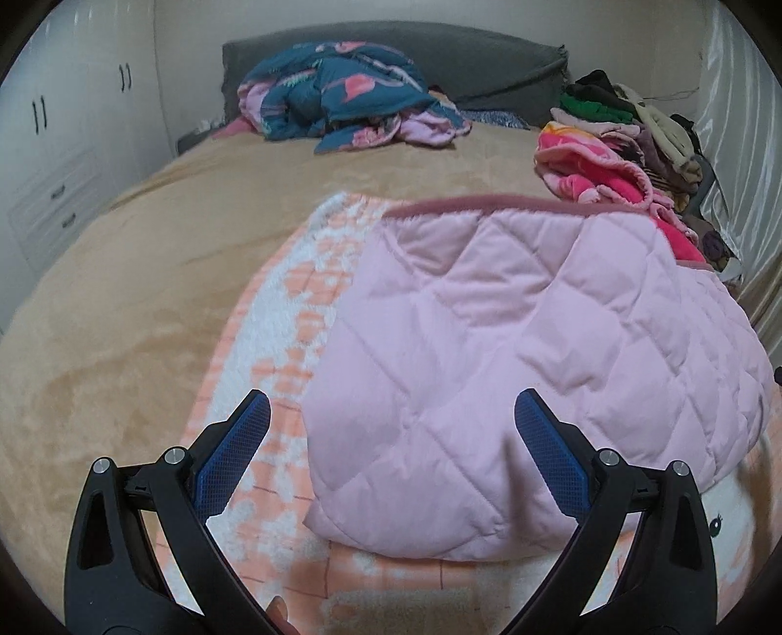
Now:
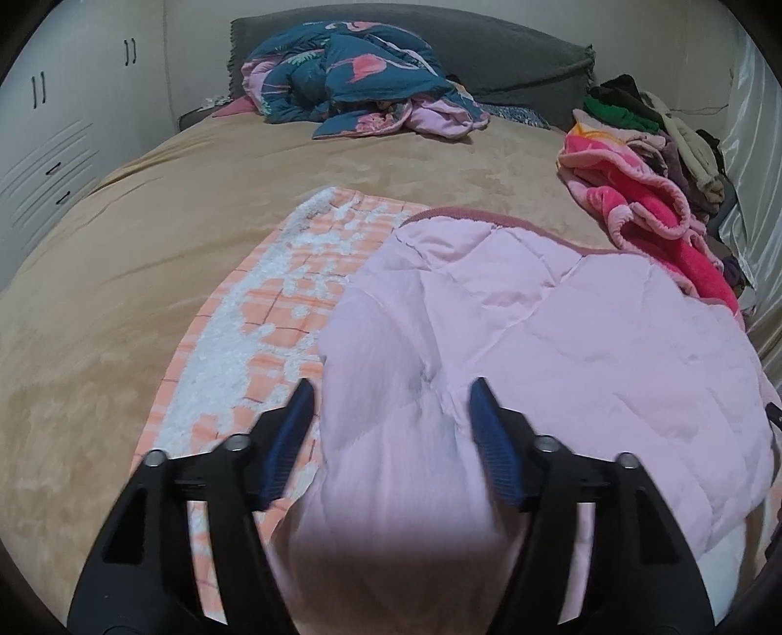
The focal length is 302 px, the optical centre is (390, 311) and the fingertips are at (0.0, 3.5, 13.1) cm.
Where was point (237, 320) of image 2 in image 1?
[281, 290]
